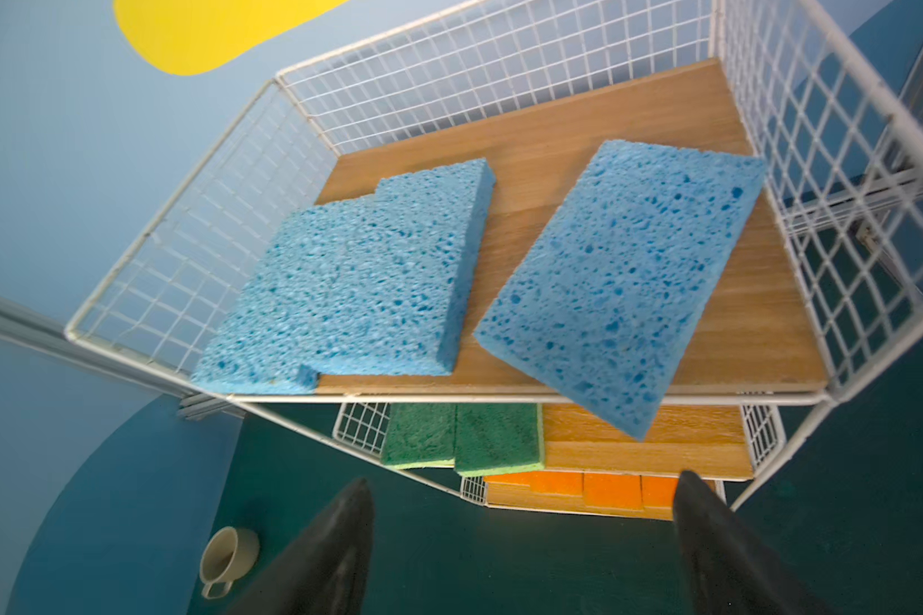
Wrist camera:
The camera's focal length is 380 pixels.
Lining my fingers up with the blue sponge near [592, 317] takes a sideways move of three centimetres right.
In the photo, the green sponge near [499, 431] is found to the left of the gripper.
